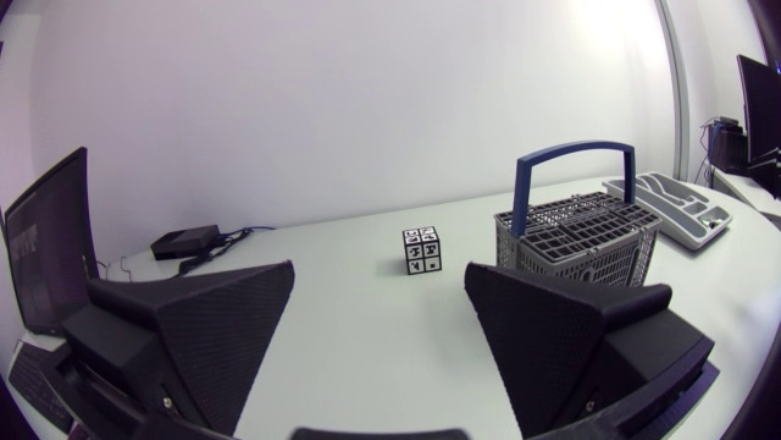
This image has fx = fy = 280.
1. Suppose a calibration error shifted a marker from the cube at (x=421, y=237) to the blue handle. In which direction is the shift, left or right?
right
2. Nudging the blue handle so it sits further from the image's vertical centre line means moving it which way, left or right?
right
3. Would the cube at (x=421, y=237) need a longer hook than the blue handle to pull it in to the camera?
yes
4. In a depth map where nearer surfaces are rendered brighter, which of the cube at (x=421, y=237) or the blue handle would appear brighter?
the blue handle
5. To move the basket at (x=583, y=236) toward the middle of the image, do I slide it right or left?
left
